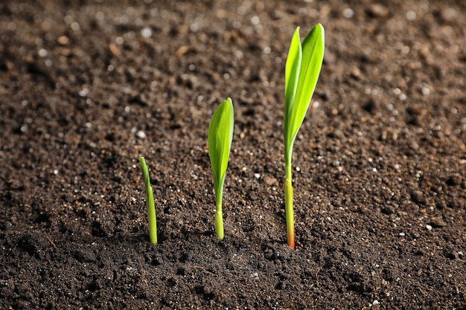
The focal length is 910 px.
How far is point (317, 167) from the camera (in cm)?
50.1
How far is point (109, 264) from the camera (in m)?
0.440
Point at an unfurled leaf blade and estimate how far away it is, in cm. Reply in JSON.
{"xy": [307, 77], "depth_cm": 39.9}
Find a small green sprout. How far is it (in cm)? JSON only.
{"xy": [299, 99], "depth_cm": 40.1}
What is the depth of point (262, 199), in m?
0.477
